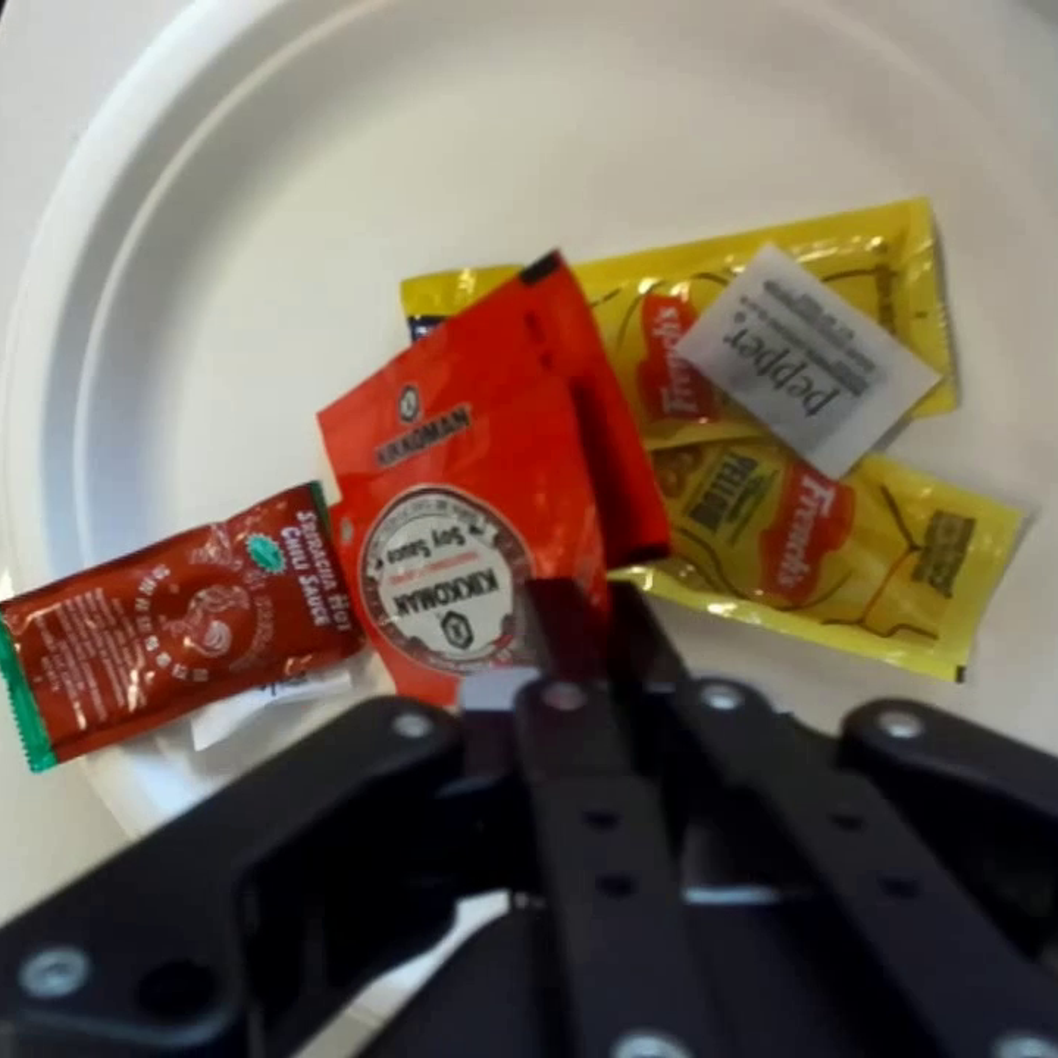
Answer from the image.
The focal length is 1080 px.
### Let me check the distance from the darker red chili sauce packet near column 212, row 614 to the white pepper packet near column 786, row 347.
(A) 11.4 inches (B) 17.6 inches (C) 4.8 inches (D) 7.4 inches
C

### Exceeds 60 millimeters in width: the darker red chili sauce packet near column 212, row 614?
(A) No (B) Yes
A

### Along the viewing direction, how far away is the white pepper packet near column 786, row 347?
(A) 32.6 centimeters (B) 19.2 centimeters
B

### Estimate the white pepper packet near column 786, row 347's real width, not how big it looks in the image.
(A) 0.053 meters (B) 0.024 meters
B

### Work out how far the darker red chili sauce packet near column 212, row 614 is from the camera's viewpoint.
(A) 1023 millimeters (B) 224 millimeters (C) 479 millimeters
B

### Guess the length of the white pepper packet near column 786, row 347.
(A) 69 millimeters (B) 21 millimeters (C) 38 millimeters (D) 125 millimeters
C

